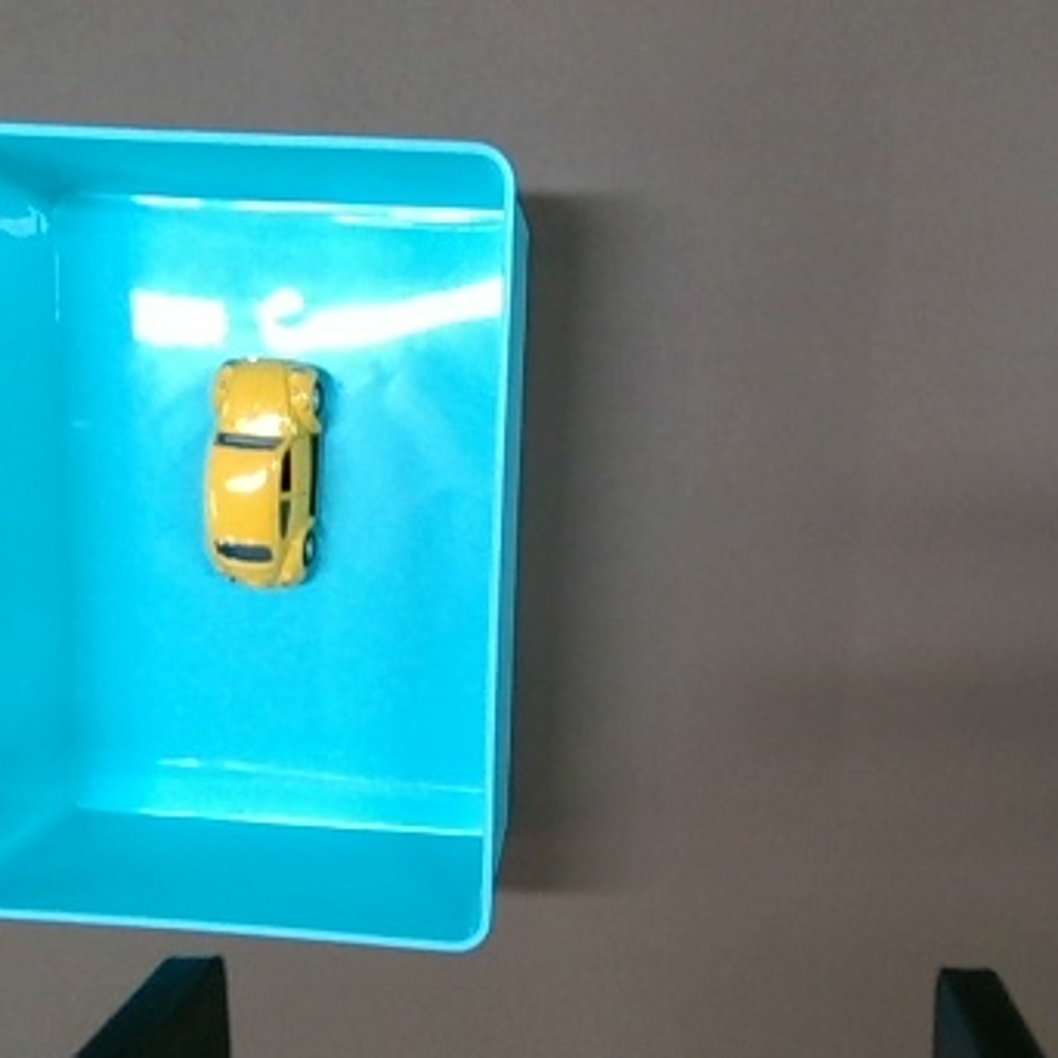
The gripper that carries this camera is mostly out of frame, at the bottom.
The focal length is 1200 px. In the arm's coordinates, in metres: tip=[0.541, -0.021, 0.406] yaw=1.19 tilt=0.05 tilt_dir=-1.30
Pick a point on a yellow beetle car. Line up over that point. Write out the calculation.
Yellow beetle car: pixel (261, 474)
Where the gripper would land: (673, 610)
Error right in the picture ≈ -0.179 m
Error up in the picture ≈ 0.071 m
Picture right, in the arm's axes = (cos(yaw), sin(yaw)) = (cos(1.19), sin(1.19)) = (0.372, 0.928)
Picture up, in the arm's axes = (-sin(yaw), cos(yaw)) = (-0.928, 0.372)
Move = error right × picture right + error up × picture up = -0.179 × (0.372, 0.928) + 0.071 × (-0.928, 0.372) = (-0.132, -0.140) m
Target = tip + move = (0.541, -0.021) + (-0.132, -0.140) = (0.409, -0.161) m
Distance to move = √((-0.132)² + (-0.140)²) = 0.192 m
Lined up before moving (within 0.02 m)? 0.192 ≥ 0.02, so no
